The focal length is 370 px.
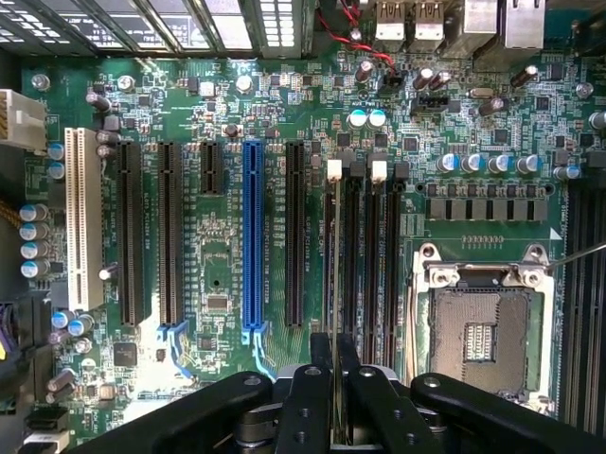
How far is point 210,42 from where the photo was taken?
0.170m

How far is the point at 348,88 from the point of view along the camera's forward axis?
7.26 inches

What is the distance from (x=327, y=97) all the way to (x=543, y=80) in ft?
0.359

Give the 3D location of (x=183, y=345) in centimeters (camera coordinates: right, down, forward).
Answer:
(-6.1, 5.9, 19.1)

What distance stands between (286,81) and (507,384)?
0.192m

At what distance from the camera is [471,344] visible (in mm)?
190

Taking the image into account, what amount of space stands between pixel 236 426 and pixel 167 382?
0.115 metres

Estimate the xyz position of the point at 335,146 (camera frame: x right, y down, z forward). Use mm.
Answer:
(17, -42, 186)

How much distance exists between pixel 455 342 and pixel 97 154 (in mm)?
201

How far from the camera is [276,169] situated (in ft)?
0.611

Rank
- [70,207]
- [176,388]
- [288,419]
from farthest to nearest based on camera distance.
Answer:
1. [176,388]
2. [70,207]
3. [288,419]

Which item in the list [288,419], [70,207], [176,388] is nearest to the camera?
[288,419]

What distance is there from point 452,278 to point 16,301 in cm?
20.7

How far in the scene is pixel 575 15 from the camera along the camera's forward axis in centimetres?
17.2

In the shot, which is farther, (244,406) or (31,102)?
(31,102)

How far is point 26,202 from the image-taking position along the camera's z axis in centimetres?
18.5

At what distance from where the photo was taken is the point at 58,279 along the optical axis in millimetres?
187

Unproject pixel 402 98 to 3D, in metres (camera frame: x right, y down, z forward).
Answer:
(0.050, -0.066, 0.185)

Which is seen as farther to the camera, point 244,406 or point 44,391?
point 44,391

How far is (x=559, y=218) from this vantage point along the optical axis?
0.619 ft

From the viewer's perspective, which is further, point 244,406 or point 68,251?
point 68,251

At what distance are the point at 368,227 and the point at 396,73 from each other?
0.072 meters

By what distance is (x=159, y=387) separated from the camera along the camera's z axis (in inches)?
7.54
